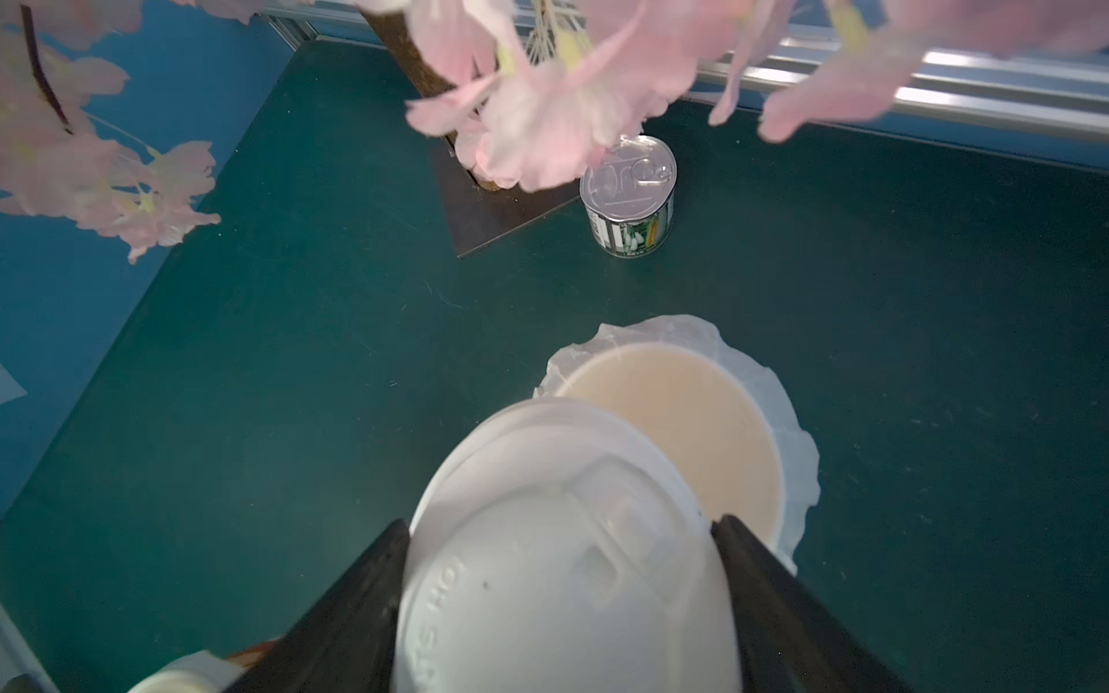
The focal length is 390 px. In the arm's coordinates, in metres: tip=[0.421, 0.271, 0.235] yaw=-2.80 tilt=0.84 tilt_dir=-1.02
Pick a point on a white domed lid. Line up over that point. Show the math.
White domed lid: at (558, 576)
Going straight down, the gripper lands at: (556, 554)
Offset right in the image ≈ 0.006 m
Offset up in the image ≈ 0.000 m
Image right, in the arm's axes = (cos(yaw), sin(yaw)) = (cos(-2.80), sin(-2.80)) = (-0.942, -0.335)
Image up, in the arm's axes = (-sin(yaw), cos(yaw)) = (0.335, -0.942)
Move = offset right × image right + offset up × image up = 0.006 × (-0.942, -0.335) + 0.000 × (0.335, -0.942) = (-0.006, -0.002) m
Goal = tip + move = (0.421, 0.271) + (-0.006, -0.002) = (0.415, 0.269) m
Length of the move = √((-0.006)² + (-0.002)²) = 0.006 m
Lined up to begin with (within 0.02 m)? 0.006 < 0.02, so yes
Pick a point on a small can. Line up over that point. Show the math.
Small can: at (629, 198)
Going straight down, the gripper lands at: (556, 554)
Offset right in the image ≈ 0.021 m
Offset up in the image ≈ 0.214 m
Image right, in the arm's axes = (cos(yaw), sin(yaw)) = (cos(-2.80), sin(-2.80)) = (-0.942, -0.335)
Image up, in the arm's axes = (-sin(yaw), cos(yaw)) = (0.335, -0.942)
Move = offset right × image right + offset up × image up = 0.021 × (-0.942, -0.335) + 0.214 × (0.335, -0.942) = (0.052, -0.209) m
Goal = tip + move = (0.421, 0.271) + (0.052, -0.209) = (0.473, 0.062) m
Length of the move = √(0.052² + (-0.209)²) = 0.215 m
Lined up to begin with (within 0.02 m)? 0.215 ≥ 0.02, so no
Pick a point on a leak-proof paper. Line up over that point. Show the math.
Leak-proof paper: at (792, 432)
Going straight down, the gripper lands at: (556, 554)
Offset right in the image ≈ 0.075 m
Offset up in the image ≈ 0.033 m
Image right, in the arm's axes = (cos(yaw), sin(yaw)) = (cos(-2.80), sin(-2.80)) = (-0.942, -0.335)
Image up, in the arm's axes = (-sin(yaw), cos(yaw)) = (0.335, -0.942)
Move = offset right × image right + offset up × image up = 0.075 × (-0.942, -0.335) + 0.033 × (0.335, -0.942) = (-0.060, -0.056) m
Goal = tip + move = (0.421, 0.271) + (-0.060, -0.056) = (0.361, 0.215) m
Length of the move = √((-0.060)² + (-0.056)²) = 0.082 m
Lined up to begin with (within 0.02 m)? 0.082 ≥ 0.02, so no
